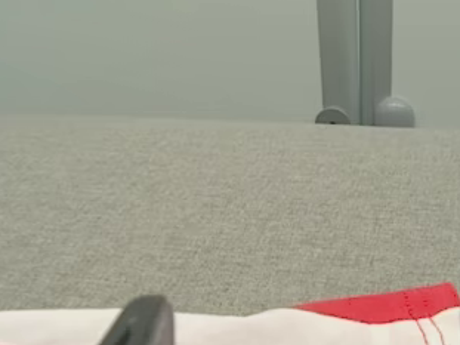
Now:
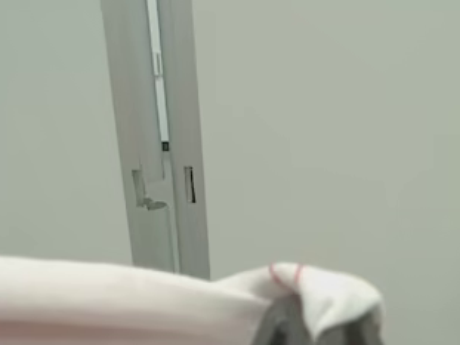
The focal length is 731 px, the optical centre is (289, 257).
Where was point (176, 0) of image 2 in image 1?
out of view
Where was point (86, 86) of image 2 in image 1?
out of view
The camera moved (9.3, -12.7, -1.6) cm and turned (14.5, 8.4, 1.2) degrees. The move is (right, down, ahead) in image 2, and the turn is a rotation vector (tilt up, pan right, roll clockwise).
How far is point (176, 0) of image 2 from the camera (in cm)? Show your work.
Same point in image 1: out of view, so can't triangulate
Depth by eye ≈ 62.2 cm
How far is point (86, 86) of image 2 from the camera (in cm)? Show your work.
Same point in image 1: out of view, so can't triangulate
Depth by eye ≈ 64.4 cm
